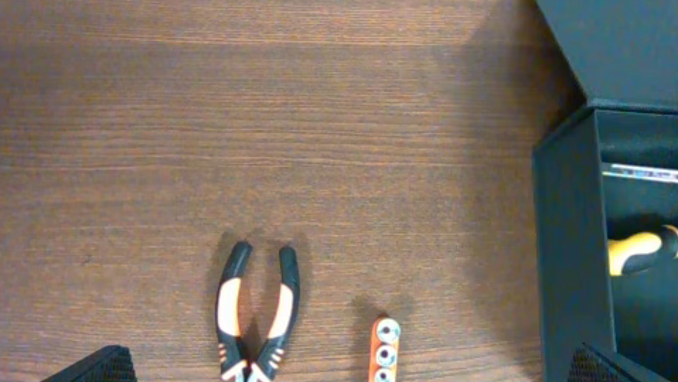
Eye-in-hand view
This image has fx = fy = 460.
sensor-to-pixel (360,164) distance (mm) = 354
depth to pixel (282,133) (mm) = 360
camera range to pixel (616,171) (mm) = 345
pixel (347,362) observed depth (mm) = 316
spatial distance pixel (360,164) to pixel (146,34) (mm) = 205
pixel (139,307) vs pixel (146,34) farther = pixel (146,34)
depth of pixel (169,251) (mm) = 336
